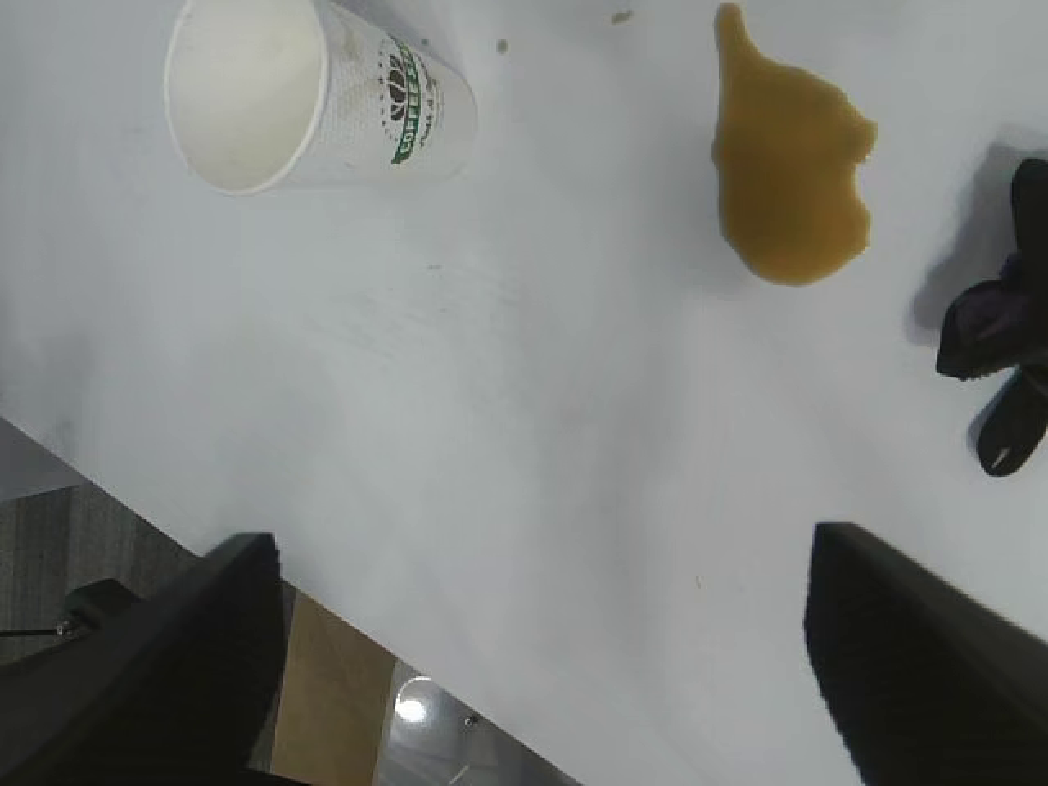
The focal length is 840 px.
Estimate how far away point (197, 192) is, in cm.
48.6
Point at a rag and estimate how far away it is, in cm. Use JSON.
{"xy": [1002, 351], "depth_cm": 25.5}
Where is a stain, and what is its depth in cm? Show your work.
Location: (790, 172)
Endpoints: (713, 143), (873, 147)
Size in the image = sqrt((873 - 713)^2 + (147 - 143)^2) = 160 px
True size ≈ 6.0 cm
Depth = focal length * true size / size in the image = 840 * 6.0 / 160 = 31.5 cm
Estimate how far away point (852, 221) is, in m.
0.313
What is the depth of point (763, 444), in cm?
33.9
